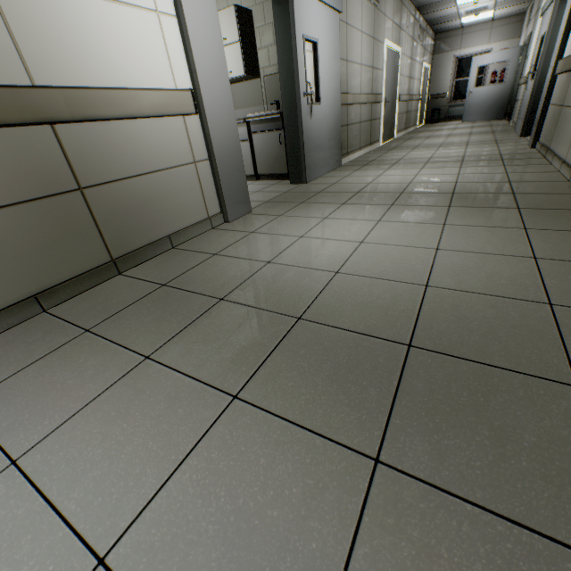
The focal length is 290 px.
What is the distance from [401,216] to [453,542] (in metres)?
2.32

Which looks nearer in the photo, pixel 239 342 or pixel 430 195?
pixel 239 342

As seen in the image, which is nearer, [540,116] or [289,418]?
[289,418]

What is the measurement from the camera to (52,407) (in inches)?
42.5

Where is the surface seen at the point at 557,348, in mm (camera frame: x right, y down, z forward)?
(1001, 232, 1052)

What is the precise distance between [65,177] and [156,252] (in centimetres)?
76

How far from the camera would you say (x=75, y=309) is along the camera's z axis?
172cm

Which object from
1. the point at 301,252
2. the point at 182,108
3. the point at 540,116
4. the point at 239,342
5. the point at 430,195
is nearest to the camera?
the point at 239,342

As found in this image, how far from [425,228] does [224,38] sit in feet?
13.9

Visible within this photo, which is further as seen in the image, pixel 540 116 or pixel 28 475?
pixel 540 116

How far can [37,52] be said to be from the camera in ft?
5.03

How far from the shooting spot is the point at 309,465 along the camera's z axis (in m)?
0.80

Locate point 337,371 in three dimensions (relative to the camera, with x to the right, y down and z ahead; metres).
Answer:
(0.20, 0.32, 1.07)

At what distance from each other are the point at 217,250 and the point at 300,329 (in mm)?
1266

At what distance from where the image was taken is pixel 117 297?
1791 mm

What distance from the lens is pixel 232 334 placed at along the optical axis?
1342mm

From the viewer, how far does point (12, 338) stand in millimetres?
1521

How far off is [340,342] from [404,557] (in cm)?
69

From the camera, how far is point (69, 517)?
2.46 feet

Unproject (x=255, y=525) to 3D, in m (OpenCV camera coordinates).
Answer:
(-0.07, 0.58, 0.69)

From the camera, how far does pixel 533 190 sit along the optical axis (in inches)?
107

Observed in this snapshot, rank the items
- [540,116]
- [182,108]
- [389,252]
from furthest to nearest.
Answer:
1. [540,116]
2. [182,108]
3. [389,252]

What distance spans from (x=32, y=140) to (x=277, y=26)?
3.25 metres
